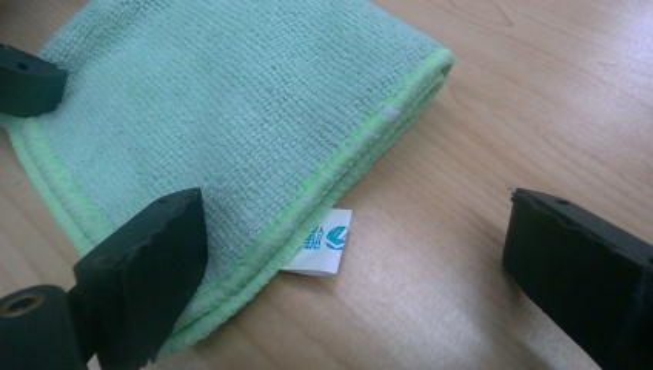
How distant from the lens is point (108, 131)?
102mm

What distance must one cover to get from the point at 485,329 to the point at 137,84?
127 mm

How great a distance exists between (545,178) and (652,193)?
0.032 m

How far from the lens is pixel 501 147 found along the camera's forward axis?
0.117 m

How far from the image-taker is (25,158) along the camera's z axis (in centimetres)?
10.3

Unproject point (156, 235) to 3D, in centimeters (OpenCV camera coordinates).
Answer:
(-3.3, 1.0, 6.5)

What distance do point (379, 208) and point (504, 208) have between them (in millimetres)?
40

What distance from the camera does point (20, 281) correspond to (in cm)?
10.0

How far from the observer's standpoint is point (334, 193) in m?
0.092

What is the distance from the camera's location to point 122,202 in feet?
0.305

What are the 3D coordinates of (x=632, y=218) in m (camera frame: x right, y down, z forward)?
(0.095, 0.010, 0.103)

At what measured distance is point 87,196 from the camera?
3.76 inches

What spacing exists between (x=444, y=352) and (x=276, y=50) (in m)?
0.097

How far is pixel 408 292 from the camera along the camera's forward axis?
9.5cm

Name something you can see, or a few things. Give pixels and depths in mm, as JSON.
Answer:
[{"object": "white care tag", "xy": [322, 252], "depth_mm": 91}, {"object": "stitched hem", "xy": [362, 145], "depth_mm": 87}]

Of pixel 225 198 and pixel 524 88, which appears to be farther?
pixel 524 88

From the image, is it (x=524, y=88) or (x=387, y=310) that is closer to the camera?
(x=387, y=310)

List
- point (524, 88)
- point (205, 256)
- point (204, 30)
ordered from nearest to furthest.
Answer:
point (205, 256) < point (204, 30) < point (524, 88)
